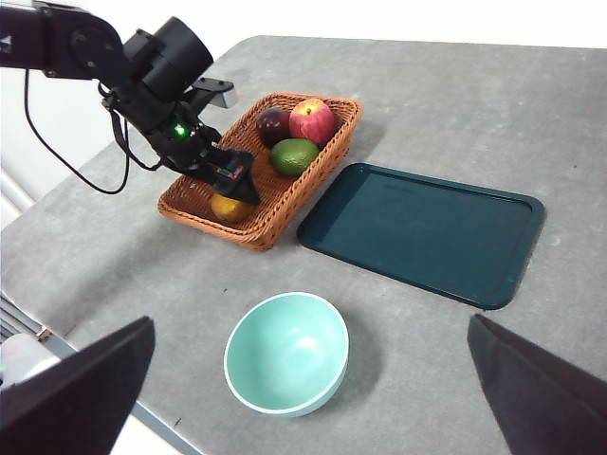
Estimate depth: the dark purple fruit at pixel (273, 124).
64.2 cm
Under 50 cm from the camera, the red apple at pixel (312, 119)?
No
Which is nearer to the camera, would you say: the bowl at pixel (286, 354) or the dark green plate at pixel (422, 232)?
The bowl
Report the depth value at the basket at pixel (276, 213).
51.8 cm
